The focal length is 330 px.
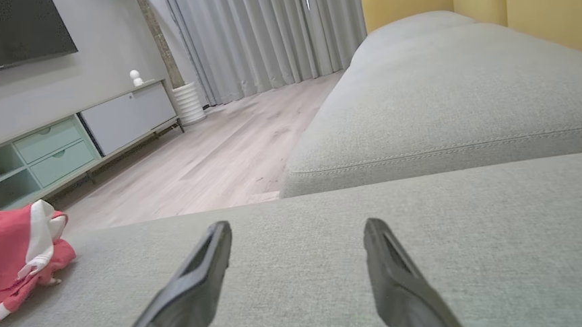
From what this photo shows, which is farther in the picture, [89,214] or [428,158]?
[89,214]

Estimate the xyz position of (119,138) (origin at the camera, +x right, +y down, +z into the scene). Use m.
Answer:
(-1.204, -0.174, 2.371)

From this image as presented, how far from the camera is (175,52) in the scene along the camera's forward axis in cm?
365.1

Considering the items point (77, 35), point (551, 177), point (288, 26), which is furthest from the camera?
point (288, 26)

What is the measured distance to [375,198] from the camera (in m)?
0.295

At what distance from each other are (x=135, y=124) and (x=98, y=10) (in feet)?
3.674

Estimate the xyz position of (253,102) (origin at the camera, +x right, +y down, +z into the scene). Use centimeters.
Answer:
(-36.2, -58.3, 332.1)

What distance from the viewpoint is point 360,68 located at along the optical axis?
1.053 metres

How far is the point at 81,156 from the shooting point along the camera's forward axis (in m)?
2.105

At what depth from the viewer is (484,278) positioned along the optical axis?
169 mm

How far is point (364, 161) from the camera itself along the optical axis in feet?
1.594

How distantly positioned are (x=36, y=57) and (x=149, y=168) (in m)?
1.011

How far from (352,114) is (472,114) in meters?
0.200

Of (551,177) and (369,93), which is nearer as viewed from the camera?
(551,177)

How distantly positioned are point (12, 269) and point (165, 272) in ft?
0.507

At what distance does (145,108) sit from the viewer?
8.694ft

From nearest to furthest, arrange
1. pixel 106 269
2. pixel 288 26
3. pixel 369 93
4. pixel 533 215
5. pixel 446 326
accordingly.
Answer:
pixel 446 326 < pixel 533 215 < pixel 106 269 < pixel 369 93 < pixel 288 26

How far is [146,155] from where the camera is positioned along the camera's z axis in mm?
2662

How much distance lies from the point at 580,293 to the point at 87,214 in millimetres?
2042

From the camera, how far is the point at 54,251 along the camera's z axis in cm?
32.7

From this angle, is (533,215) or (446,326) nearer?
(446,326)

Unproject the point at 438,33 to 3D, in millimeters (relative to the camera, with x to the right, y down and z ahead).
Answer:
(506, -443, 1184)

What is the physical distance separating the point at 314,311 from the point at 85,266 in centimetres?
27.8
